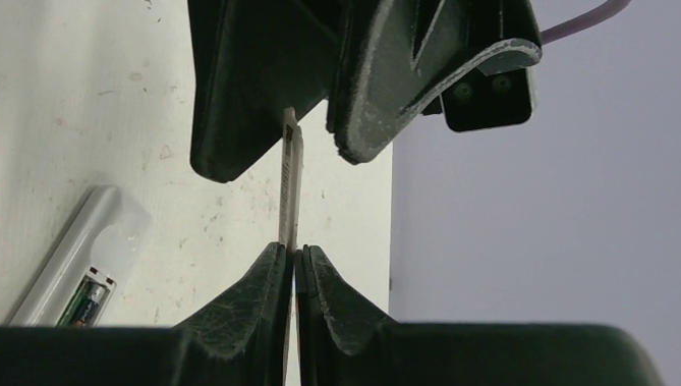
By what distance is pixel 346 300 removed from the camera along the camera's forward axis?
9.2 centimetres

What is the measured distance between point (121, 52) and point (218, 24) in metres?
0.21

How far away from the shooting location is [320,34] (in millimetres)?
165

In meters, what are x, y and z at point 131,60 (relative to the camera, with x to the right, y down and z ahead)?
(-0.149, -0.095, 0.303)

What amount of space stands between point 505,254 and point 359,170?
11.78 inches

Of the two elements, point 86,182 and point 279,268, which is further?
point 86,182

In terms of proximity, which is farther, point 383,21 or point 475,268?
point 475,268

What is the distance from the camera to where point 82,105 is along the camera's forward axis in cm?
26.6

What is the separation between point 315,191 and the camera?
56.0 centimetres

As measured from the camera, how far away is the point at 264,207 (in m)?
0.45

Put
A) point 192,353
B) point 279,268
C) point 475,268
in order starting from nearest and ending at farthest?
point 192,353 < point 279,268 < point 475,268

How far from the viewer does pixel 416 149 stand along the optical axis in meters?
0.90

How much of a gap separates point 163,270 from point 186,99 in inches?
5.48

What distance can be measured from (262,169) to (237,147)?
0.33m

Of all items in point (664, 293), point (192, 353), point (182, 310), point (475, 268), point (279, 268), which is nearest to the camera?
point (192, 353)

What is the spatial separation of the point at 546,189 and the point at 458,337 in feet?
2.70

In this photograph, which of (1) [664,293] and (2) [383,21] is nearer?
(2) [383,21]

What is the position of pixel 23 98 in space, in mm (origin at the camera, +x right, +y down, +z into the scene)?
(-178, -53, 232)

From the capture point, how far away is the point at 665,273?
685mm

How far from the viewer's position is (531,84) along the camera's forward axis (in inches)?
8.36

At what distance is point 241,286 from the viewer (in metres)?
0.10

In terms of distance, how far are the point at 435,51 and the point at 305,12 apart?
0.06 metres

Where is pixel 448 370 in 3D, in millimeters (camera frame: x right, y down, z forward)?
(8, 13, 32)
